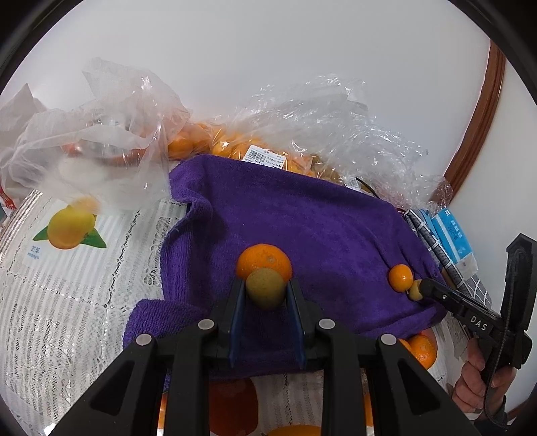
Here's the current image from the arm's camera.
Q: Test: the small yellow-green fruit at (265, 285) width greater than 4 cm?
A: no
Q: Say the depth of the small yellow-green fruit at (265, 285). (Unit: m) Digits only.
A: 0.111
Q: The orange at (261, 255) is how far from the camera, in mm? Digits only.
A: 144
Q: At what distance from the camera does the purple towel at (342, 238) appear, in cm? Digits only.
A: 24.8
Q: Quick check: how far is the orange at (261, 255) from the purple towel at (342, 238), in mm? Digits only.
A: 144
